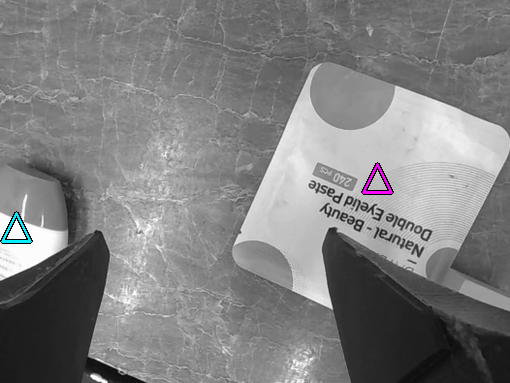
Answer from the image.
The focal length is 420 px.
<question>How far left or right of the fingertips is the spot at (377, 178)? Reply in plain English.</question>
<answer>Around 8 cm right.</answer>
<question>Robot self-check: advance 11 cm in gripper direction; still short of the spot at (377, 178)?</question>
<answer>No</answer>
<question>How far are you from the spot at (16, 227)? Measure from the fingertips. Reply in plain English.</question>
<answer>Something like 13 cm.</answer>
